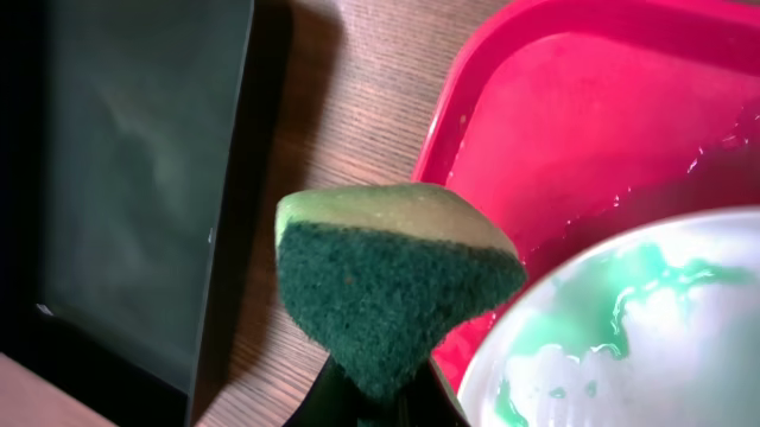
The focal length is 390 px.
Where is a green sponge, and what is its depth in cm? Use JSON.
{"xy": [397, 262], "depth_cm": 6.4}
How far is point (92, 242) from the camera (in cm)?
25.8
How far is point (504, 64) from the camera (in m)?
0.16
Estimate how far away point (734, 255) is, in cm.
13.5
